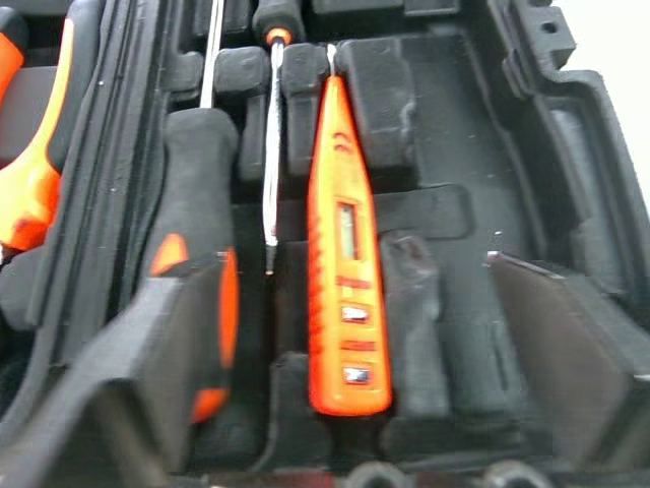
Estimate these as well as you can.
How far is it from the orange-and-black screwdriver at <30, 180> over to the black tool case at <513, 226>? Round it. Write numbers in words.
six inches
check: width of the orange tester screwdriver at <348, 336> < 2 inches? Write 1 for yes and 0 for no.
1
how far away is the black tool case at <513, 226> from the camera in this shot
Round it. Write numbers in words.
five inches
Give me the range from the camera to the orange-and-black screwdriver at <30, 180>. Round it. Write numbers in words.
five inches
